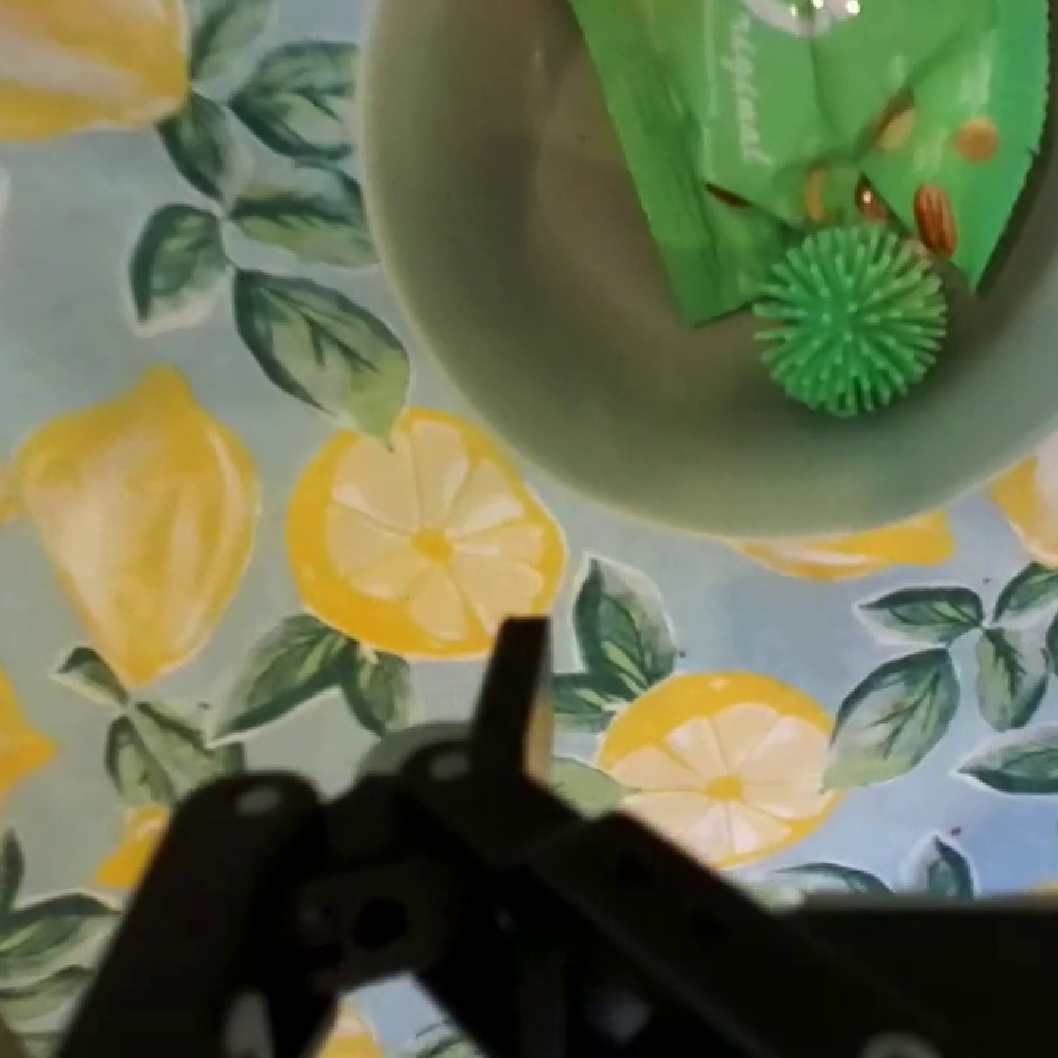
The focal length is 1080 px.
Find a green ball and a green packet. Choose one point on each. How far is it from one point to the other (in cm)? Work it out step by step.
Green ball: pixel (851, 299), depth ~ 21.0 cm
Green packet: pixel (825, 112), depth ~ 20.1 cm
Offset across the image ~ 3.4 cm
Depth offset = 21.0 - 20.1 = 0.9 cm
Distance = sqrt(offset across the image**2 + depth offset**2) = sqrt(3.4**2 + 0.9**2) = 3.5 cm
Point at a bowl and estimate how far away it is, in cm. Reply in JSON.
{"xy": [635, 401], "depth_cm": 23.4}
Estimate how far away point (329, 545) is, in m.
0.286
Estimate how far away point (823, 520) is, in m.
0.207
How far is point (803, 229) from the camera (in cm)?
21.9
